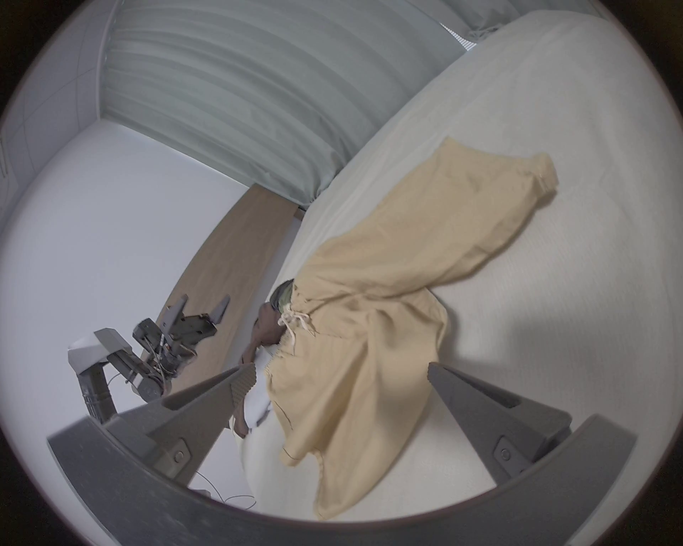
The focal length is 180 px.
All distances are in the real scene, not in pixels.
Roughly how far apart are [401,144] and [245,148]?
44.19 inches

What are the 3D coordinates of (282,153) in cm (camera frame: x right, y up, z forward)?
(-38.8, 78.9, 104.7)

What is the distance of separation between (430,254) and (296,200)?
4.472 ft

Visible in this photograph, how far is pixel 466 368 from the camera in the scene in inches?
4.19

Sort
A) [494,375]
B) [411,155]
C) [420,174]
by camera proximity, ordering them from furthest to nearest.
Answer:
1. [411,155]
2. [420,174]
3. [494,375]

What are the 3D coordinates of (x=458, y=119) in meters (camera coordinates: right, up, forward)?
(0.217, 0.285, 0.242)

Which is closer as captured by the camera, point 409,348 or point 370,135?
point 409,348

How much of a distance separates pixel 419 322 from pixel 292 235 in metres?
1.240

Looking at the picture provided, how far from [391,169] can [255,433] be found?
72.3 cm

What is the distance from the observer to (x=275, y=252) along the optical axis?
113.5 centimetres

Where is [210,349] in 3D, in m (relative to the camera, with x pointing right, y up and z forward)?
(-0.629, -0.362, 0.730)

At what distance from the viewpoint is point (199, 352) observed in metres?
0.695

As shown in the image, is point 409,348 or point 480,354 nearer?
point 480,354

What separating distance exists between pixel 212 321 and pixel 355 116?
1.126m

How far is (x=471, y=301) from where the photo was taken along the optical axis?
12.7 cm

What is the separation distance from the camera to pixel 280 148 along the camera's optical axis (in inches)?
40.16

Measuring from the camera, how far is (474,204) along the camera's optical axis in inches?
4.77

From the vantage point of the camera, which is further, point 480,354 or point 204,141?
point 204,141

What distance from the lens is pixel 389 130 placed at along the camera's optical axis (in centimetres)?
62.1

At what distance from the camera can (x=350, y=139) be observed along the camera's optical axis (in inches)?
36.56

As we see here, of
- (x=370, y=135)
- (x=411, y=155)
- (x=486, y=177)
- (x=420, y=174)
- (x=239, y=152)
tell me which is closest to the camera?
(x=486, y=177)

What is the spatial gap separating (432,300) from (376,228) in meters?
0.164

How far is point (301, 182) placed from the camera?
1.216 metres
